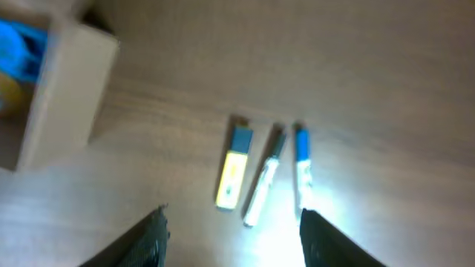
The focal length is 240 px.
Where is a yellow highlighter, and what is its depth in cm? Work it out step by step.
Position in the image: (236, 156)
Endpoints: (225, 208), (243, 126)
Apparent span = √((243 - 225)² + (208 - 126)²) = 84 px
Physical span ≈ 11.1 cm
Distance from the camera = focal length · physical span / apparent span = 240 · 11.1 / 84 = 31.7 cm
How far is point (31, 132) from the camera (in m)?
0.188
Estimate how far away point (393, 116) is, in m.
0.312
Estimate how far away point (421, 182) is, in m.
0.337
